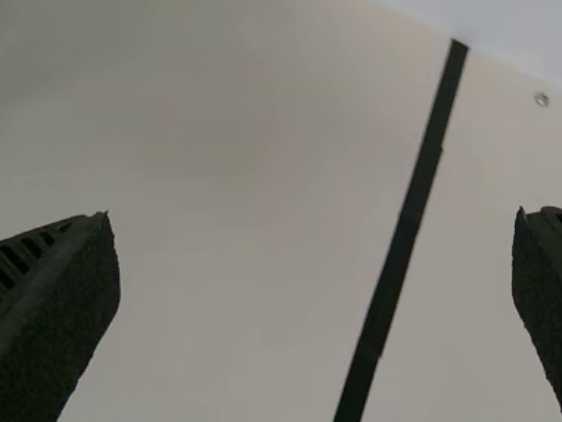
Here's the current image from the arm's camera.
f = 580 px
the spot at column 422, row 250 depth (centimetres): 43.0
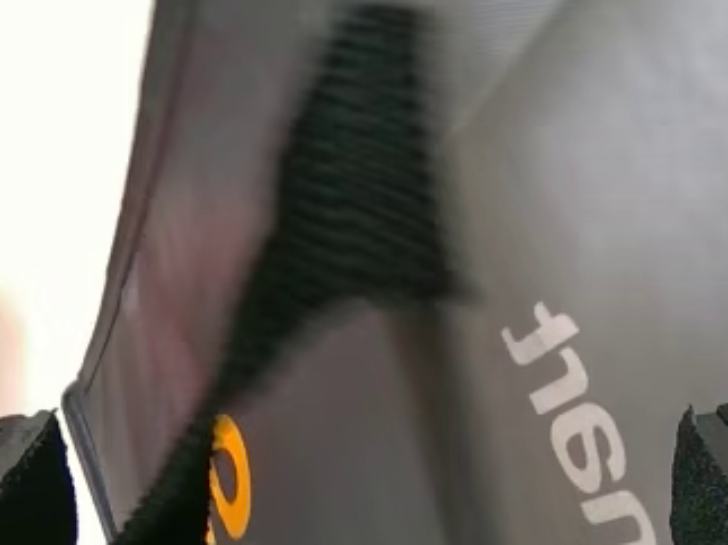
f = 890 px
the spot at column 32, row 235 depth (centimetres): 47.7
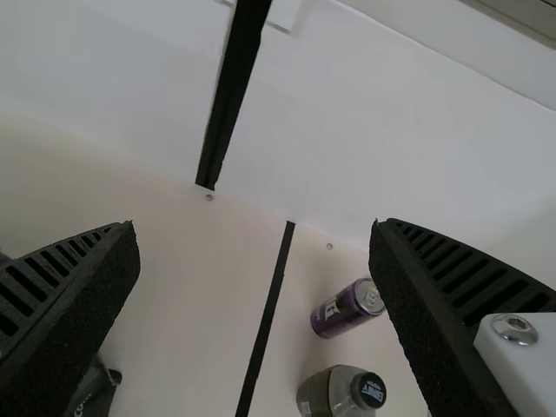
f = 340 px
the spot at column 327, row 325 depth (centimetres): 54.2
